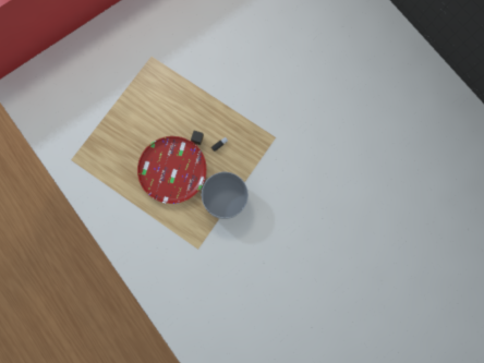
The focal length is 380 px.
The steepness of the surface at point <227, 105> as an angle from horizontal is 2°.
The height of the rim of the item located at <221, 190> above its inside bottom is 44 mm.
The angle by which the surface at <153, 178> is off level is 0°.
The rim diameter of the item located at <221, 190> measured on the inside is 114 mm.
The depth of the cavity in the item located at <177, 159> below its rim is 12 mm.
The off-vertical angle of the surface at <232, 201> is 90°.
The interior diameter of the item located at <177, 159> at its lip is 178 mm.
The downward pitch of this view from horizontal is 77°.
